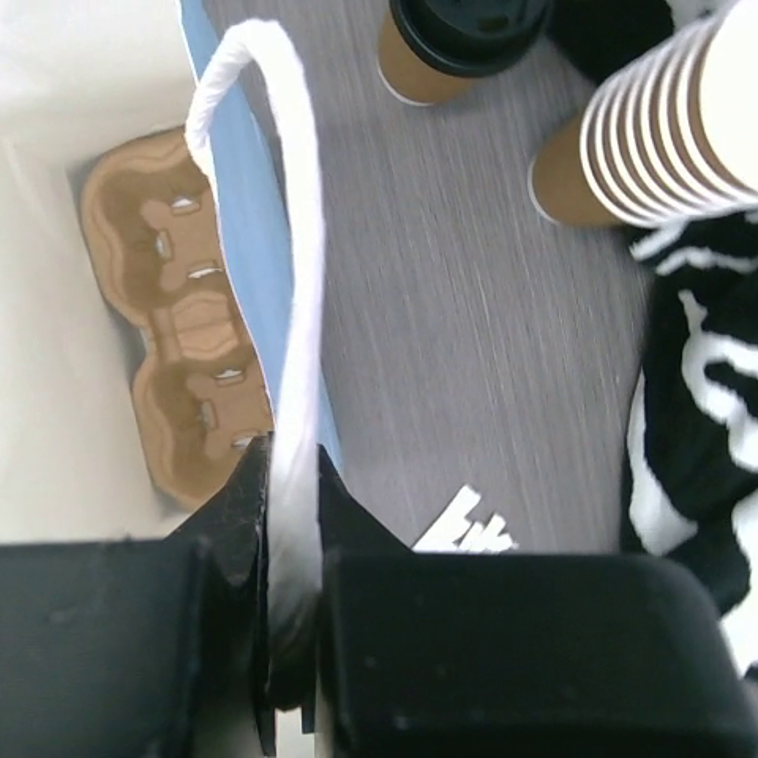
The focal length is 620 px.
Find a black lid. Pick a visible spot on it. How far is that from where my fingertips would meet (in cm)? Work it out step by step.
Where the fingertips would meet: at (292, 453), depth ≈ 14.9 cm
Black lid: at (465, 38), depth ≈ 31.0 cm
Forward = object depth - fingertip depth = 31.0 - 14.9 = 16.1 cm
Right of the fingertips ≈ 8.4 cm
Down from the fingertips ≈ -19.0 cm
Total distance = √(forward² + right² + down²) = √(16.1² + 8.4² + (-19.0)²) = 26.3 cm
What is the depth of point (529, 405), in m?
0.44
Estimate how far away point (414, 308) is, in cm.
42.4
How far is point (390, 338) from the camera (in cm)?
42.4
